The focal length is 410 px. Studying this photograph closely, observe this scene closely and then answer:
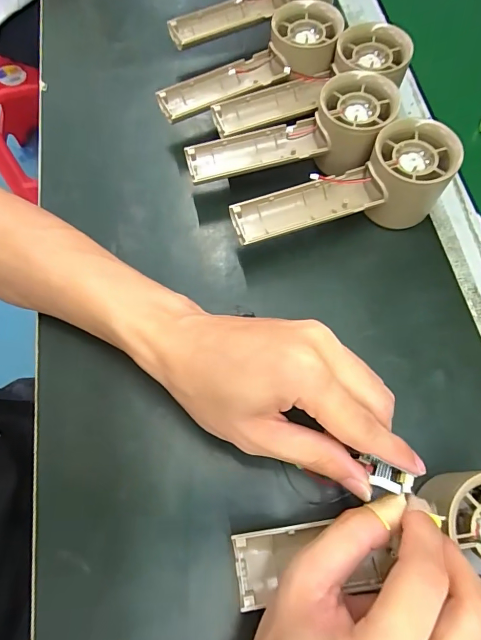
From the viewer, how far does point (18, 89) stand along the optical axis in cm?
89.0

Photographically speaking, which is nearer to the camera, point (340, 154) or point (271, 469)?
point (271, 469)

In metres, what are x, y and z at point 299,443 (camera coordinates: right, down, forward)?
(0.028, 0.058, 0.192)

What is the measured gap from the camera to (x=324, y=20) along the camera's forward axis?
33.5cm

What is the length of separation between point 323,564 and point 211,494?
9.5cm

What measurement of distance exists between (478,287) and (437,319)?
43 millimetres

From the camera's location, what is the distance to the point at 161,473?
0.258 m

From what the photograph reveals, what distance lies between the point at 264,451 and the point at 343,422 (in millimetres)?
40

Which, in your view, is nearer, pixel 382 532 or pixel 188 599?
pixel 382 532

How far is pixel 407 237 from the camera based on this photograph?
31.0 cm

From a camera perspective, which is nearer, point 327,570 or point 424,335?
point 327,570

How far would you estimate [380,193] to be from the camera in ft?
0.940

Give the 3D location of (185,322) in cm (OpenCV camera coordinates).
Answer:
(-2.9, 0.1, 21.9)

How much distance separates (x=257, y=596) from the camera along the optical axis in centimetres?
20.4

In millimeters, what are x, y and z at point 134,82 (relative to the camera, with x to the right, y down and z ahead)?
(-101, -227, 388)

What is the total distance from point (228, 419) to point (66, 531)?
0.135 m

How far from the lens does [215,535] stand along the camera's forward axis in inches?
9.68

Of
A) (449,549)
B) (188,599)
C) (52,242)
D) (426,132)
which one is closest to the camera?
(449,549)

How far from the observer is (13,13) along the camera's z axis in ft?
2.274

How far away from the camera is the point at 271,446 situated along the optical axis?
7.48 inches

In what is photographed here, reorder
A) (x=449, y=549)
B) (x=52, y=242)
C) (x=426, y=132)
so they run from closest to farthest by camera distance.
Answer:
(x=449, y=549) < (x=52, y=242) < (x=426, y=132)

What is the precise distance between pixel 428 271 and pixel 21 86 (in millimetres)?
972

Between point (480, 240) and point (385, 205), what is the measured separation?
0.085 meters
